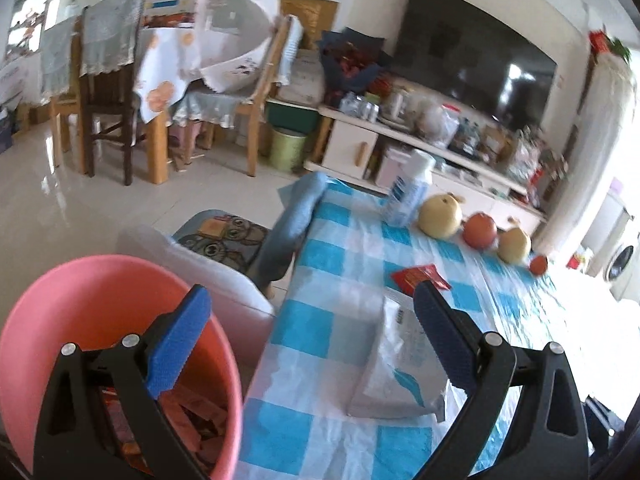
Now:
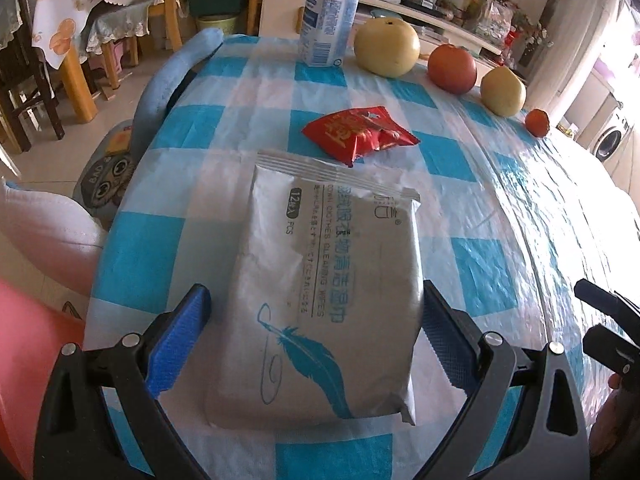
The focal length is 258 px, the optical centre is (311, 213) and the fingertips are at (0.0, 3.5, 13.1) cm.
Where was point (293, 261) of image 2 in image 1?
[399, 342]
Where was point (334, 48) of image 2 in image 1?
[408, 216]
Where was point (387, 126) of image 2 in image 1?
[436, 279]
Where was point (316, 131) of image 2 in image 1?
[400, 278]
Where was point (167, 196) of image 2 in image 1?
[321, 298]
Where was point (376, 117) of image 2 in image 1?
[430, 272]
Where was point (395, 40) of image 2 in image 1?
[446, 215]
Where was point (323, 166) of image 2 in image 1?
[408, 299]
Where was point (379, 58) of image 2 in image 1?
[433, 226]
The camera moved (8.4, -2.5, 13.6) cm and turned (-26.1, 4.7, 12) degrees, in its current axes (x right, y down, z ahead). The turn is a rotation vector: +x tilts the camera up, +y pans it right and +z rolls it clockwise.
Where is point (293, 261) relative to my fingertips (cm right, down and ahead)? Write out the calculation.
In image 1: (399, 342)
Lens distortion: too large to triangulate
Estimated depth: about 11.3 cm
Right of the camera = (x - centre x) * depth / focal length = (293 - 311) * 11.3 / 258 = -0.8 cm
Down from the camera = (y - centre y) * depth / focal length = (261 - 213) * 11.3 / 258 = 2.1 cm
Offset = (right, down, depth) - fingertips = (-0.8, 2.1, 11.3) - (0.0, 3.5, 13.1) = (-0.8, -1.4, -1.8) cm
Would closing now pinch that exact spot? maybe
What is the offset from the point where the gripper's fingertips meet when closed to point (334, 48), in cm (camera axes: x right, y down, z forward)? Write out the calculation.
In image 1: (408, 216)
Lens distortion: too large to triangulate
Estimated depth: about 24.5 cm
Right of the camera: about 2.7 cm
Down from the camera: about -18.6 cm
Offset = (right, down, depth) - fingertips = (2.7, -18.6, 24.5) - (0.0, 3.5, 13.1) = (2.7, -22.1, 11.4) cm
Would closing now pinch that exact spot? no
